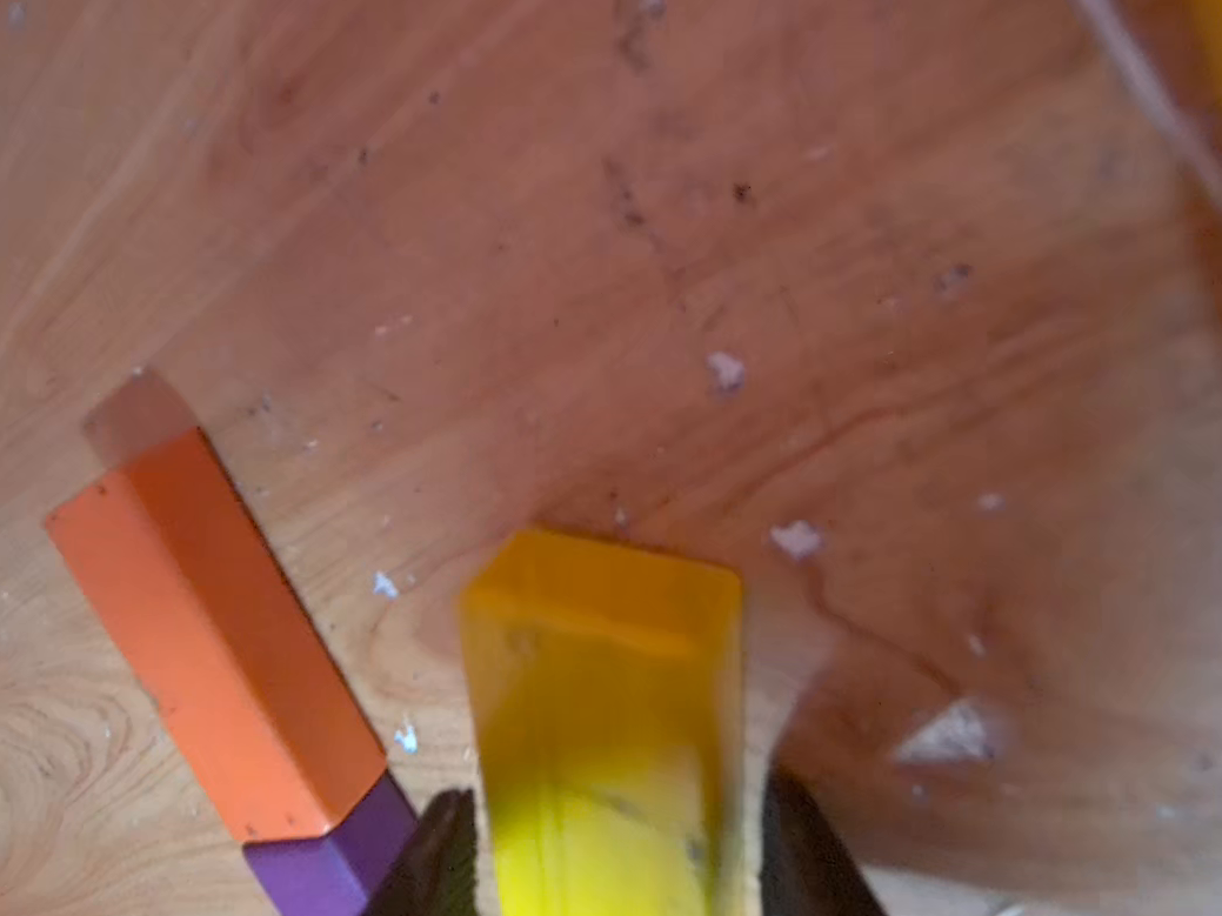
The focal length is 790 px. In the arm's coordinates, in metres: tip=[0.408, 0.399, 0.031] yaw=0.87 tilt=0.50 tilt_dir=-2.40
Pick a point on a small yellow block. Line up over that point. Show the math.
Small yellow block: pixel (608, 766)
Going straight down, the gripper lands at: (631, 832)
Error right in the picture ≈ 0.001 m
Error up in the picture ≈ 0.017 m
Picture right, in the arm's axes = (cos(yaw), sin(yaw)) = (cos(0.87), sin(0.87)) = (0.645, 0.764)
Picture up, in the arm's axes = (-sin(yaw), cos(yaw)) = (-0.764, 0.645)
Move = error right · picture right + error up · picture up = 0.001 · (0.645, 0.764) + 0.017 · (-0.764, 0.645) = (-0.012, 0.012) m
New position = tip + move = (0.408, 0.399) + (-0.012, 0.012) = (0.396, 0.411) m
Length of the move = √((-0.012)² + 0.012²) = 0.017 m
Lined up to begin with (within 0.02 m)? 0.017 < 0.02, so yes
